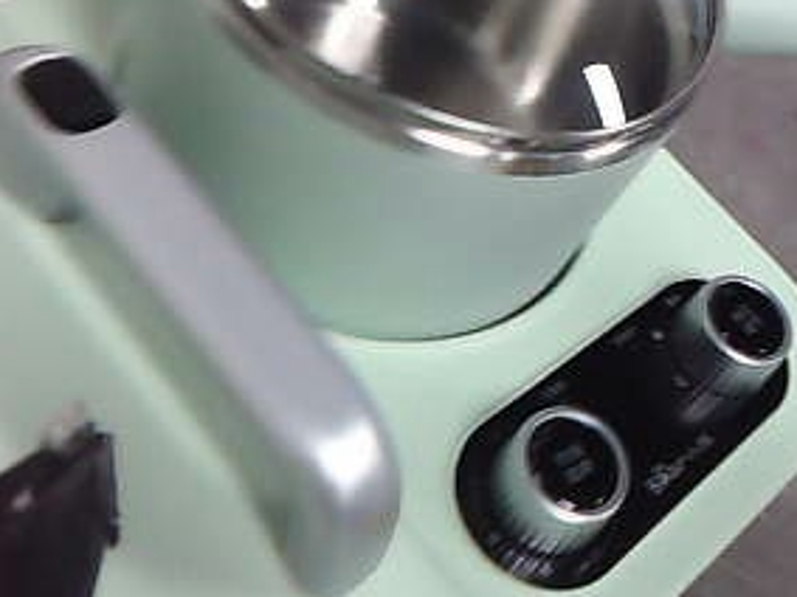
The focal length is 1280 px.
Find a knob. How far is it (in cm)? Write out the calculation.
Location: (564, 468)
Endpoints: (509, 528), (609, 428)
Size in pixels = √((609 - 509)² + (528 - 428)²) = 141 px
Real size ≈ 3.7 cm
Distance = focal length · real size / size in pixels = 1280 · 3.7 / 141 = 33.6 cm
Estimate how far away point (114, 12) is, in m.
0.395
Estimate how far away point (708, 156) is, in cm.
55.0
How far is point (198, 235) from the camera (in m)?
0.273
